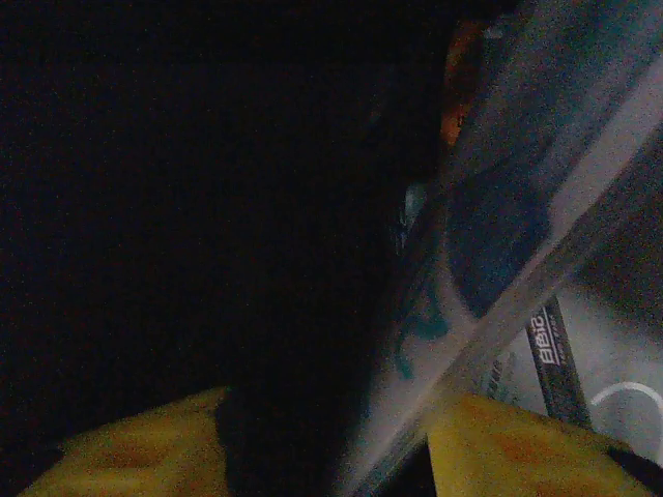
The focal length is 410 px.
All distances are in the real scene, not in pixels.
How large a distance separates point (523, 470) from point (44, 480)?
6.8 cm

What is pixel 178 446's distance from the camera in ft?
0.216

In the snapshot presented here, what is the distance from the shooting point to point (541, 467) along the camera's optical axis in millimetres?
59

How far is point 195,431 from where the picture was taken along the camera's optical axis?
70mm

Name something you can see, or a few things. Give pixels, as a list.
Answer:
- flat clear-wrapped packet (497, 207)
- pen (554, 357)

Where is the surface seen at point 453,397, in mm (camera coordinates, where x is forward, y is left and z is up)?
(79, -24, -28)

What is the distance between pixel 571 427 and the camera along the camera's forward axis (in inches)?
2.75

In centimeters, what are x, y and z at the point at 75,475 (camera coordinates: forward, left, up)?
(5.8, 3.7, -3.2)

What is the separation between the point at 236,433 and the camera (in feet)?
0.296

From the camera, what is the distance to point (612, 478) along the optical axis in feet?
0.184

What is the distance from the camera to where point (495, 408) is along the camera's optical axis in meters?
0.077

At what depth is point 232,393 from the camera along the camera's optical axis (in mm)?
87
